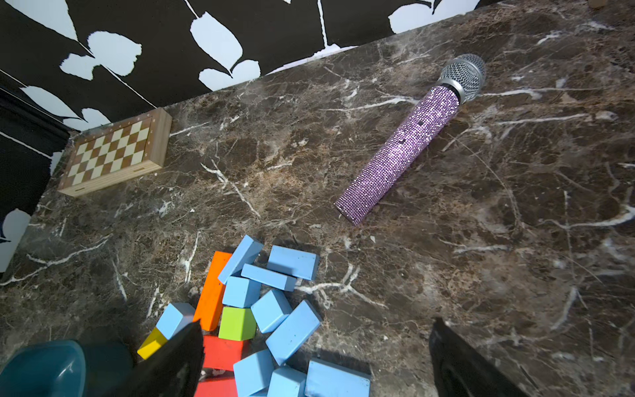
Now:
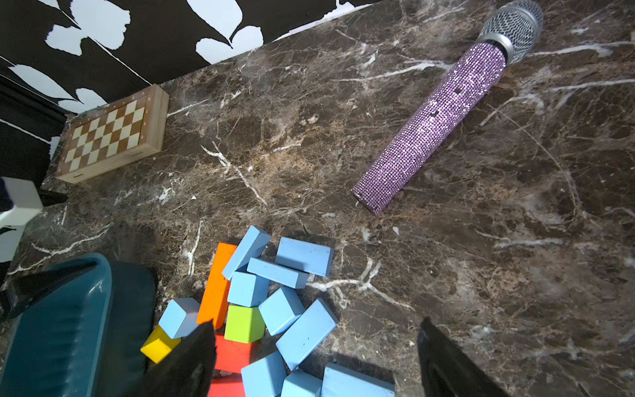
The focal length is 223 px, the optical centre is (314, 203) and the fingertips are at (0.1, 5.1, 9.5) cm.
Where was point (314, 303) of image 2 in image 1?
[301, 304]
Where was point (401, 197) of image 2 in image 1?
[377, 210]
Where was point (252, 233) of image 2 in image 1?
[246, 242]
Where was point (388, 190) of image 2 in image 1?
[365, 204]
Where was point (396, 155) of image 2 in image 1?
[371, 175]
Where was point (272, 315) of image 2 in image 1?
[262, 314]
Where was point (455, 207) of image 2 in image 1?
[422, 219]
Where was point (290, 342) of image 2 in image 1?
[278, 340]
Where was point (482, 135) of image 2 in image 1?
[443, 159]
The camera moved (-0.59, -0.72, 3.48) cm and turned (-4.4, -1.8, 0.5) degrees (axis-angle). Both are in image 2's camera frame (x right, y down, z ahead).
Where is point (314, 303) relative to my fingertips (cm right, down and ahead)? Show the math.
In image 1: (301, 304)
Lens distortion: small
Without the rotation = (301, 304) rotated by (4.4, 1.8, -0.5) degrees = (309, 284)
Disparity in y = 284 - 303 = -19 px
Pixels from centre = 284 - 203 = 81 px
Depth = (focal length · move down - pixels from centre · move ahead) / disparity = (223 · (-0.72) - 81 · 3.48) / (-19) = (-160.56 - 281.88) / (-19) = -442.44 / (-19) = 23.3 cm
Right of the camera ≈ 0.0 cm
Down from the camera ≈ 9.7 cm
From the fingertips = (right, down, depth) - fingertips = (0.0, 9.7, 23.3) - (0.1, 5.1, 9.5) = (-0.1, 4.6, 13.8) cm
Would closing now pinch that exact spot? no
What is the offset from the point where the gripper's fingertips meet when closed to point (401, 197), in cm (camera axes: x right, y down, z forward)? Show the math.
In image 1: (377, 210)
Lens distortion: small
Without the rotation = (377, 210) rotated by (4.4, 1.8, -0.5) degrees = (385, 192)
Disparity in x = 385 - 401 = -16 px
Pixels from centre = 385 - 314 = 71 px
Depth = (focal length · move right - pixels from centre · move ahead) / disparity = (223 · (-0.59) - 71 · 3.48) / (-16) = (-131.57 - 247.08) / (-16) = -378.65 / (-16) = 23.7 cm
Right of the camera = (x - centre x) · depth / focal length = (401 - 314) · 23.7 / 223 = 9.2 cm
Down from the camera = (y - centre y) · depth / focal length = (197 - 203) · 23.7 / 223 = -0.6 cm
From the fingertips = (right, down, depth) - fingertips = (9.2, -0.6, 23.7) - (0.1, 5.1, 9.5) = (9.1, -5.7, 14.2) cm
Would closing now pinch that exact spot? no
